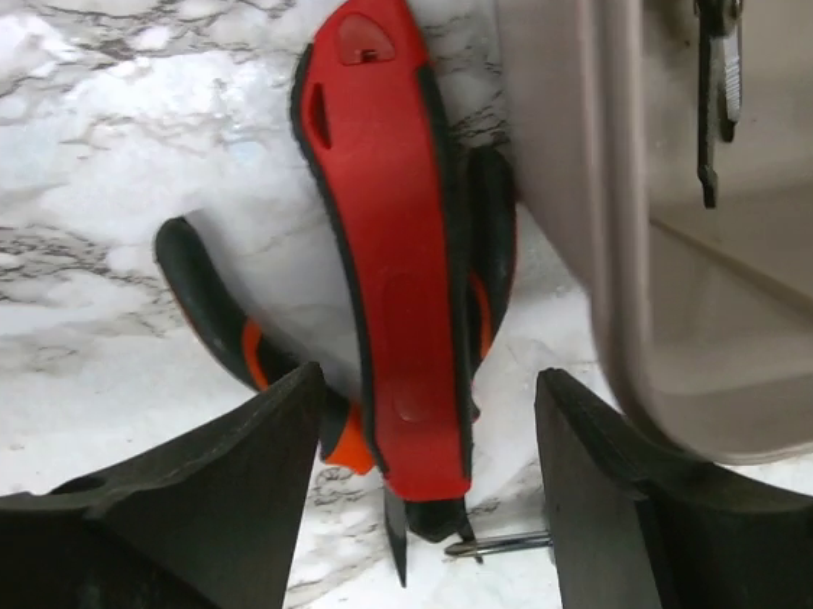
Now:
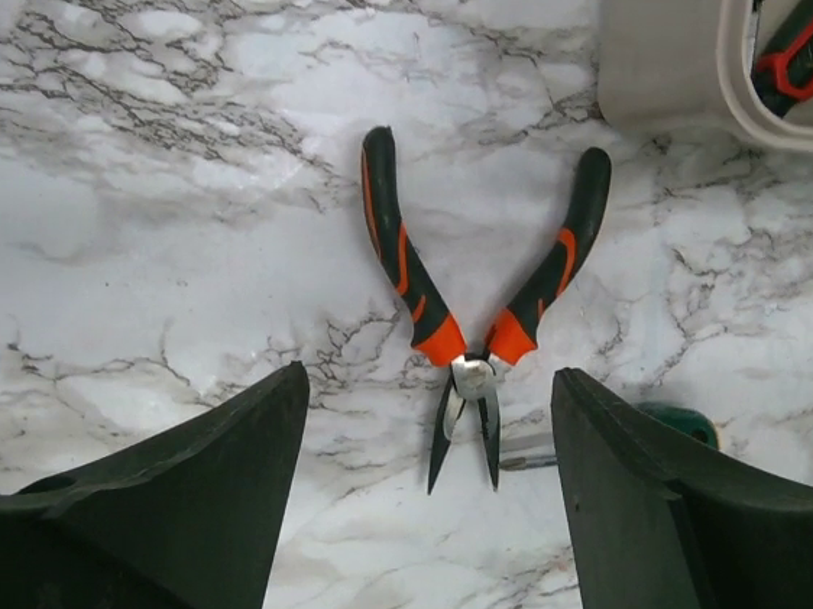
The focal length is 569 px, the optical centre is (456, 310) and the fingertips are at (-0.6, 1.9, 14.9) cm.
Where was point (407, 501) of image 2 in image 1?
out of view
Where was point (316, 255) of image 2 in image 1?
[170, 385]
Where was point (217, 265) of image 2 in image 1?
[51, 421]
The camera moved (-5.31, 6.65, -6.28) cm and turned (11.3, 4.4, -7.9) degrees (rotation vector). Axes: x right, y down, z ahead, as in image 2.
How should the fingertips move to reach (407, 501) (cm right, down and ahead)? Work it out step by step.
Same point in image 1: out of view, so can't triangulate
Depth ≈ 25.7 cm
Right of the camera = (x − centre x) × depth / focal length = (407 − 456) × 25.7 / 569 = -2.2 cm
Down from the camera = (y − centre y) × depth / focal length = (501 − 310) × 25.7 / 569 = 8.6 cm
Offset = (right, down, depth) − fingertips = (-2.2, 8.6, 25.7) − (-0.6, 1.9, 14.9) = (-1.6, 6.7, 10.8) cm
Between the fingers? no
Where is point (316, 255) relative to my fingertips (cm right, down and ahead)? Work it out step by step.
Same point in image 1: (170, 385)
Lens distortion: small
With the camera's turn undone = (170, 385) rotated by (-11.3, -4.4, 7.9) degrees = (83, 462)
Shift in x = 83 − 316 = -233 px
Pixels from centre = 83 − 456 = -373 px
Depth = (focal length × move right − pixels from centre × move ahead) / shift = (569 × (-5.31) − (-373) × (-6.28)) / (-233) = (-3021.39 − 2342.44) / (-233) = -5363.83 / (-233) = 23.0 cm
Right of the camera = (x − centre x) × depth / focal length = (316 − 456) × 23.0 / 569 = -5.7 cm
Down from the camera = (y − centre y) × depth / focal length = (255 − 310) × 23.0 / 569 = -2.2 cm
Offset = (right, down, depth) − fingertips = (-5.7, -2.2, 23.0) − (-0.6, 1.9, 14.9) = (-5.1, -4.1, 8.1) cm
Between the fingers? no
